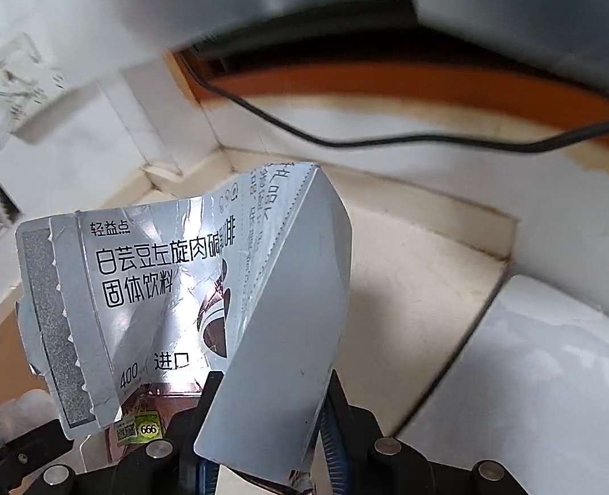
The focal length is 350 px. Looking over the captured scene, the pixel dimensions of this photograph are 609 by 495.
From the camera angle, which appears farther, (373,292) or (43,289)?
(373,292)

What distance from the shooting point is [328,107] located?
27.3cm

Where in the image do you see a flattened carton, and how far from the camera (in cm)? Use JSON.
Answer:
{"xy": [198, 306], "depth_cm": 14.0}

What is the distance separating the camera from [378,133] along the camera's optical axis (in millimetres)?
256

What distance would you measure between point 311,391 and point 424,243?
0.201 metres

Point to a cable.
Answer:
(368, 140)

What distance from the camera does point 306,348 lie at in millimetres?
91

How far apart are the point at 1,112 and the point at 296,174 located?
1.547 feet

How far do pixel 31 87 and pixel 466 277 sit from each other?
1.786 ft

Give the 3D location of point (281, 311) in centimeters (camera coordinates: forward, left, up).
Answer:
(9.2, 0.6, -1.7)

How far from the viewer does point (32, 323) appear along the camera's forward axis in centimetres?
9.3

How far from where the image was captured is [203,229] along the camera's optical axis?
145 millimetres

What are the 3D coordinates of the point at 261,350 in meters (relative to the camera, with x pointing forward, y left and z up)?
(0.086, 0.011, -0.026)

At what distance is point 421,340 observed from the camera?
20.2 cm

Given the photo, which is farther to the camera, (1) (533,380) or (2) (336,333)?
(1) (533,380)

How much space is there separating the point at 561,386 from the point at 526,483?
0.196ft

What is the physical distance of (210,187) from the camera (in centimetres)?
43.4

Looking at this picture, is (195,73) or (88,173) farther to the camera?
(88,173)

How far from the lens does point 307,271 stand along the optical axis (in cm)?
9.8
